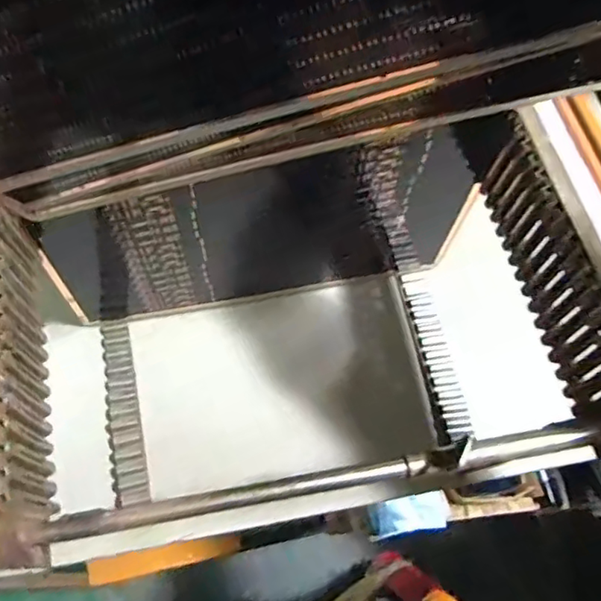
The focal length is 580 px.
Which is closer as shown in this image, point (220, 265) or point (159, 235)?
point (159, 235)

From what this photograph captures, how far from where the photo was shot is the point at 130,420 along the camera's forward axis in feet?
1.793

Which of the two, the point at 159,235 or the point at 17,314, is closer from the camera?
the point at 17,314

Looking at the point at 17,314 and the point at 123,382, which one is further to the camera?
the point at 123,382

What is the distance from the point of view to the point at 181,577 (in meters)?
1.231

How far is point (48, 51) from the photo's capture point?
1.444 feet

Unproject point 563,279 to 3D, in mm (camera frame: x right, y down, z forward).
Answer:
(180, -14, 408)

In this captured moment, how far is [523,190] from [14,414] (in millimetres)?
389

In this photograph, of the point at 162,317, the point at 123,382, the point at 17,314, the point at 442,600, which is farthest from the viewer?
the point at 442,600

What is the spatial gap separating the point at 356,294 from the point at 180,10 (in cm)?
31.2

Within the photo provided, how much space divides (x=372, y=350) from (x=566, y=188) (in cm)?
25.4

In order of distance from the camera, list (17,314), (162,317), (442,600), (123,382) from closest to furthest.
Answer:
(17,314)
(123,382)
(162,317)
(442,600)

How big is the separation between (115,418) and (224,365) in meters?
0.132

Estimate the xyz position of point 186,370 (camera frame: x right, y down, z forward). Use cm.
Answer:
(-12.7, 7.7, 62.9)

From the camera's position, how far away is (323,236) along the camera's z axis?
23.03 inches

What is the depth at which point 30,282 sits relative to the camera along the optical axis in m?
0.415

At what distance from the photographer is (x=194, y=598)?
4.016 feet

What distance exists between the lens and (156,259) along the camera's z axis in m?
0.496

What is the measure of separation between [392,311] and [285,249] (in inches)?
5.13

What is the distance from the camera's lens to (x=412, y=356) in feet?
1.951

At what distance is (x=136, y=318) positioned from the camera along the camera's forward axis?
59.6 centimetres

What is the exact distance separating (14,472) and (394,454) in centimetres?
36.5

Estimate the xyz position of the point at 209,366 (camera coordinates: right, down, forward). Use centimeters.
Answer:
(-10.1, 7.3, 62.7)
